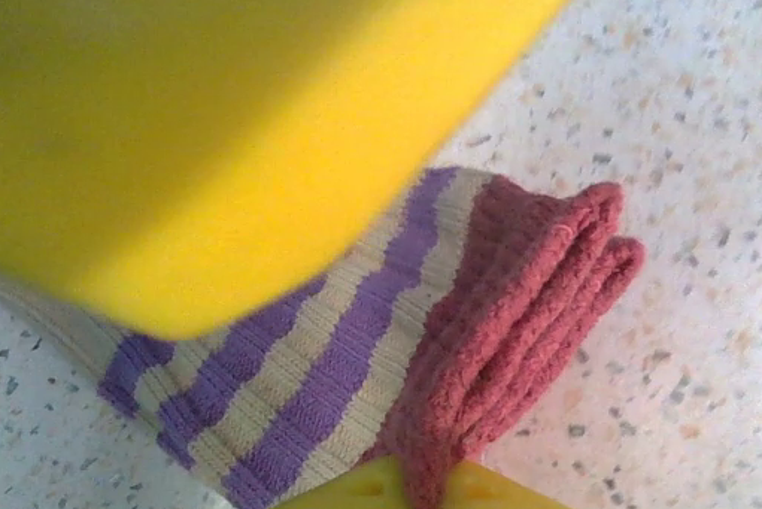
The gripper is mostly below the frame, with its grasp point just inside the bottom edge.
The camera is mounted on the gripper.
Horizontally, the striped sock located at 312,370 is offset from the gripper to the left.
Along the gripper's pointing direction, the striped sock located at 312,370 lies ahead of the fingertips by 1.2 in.
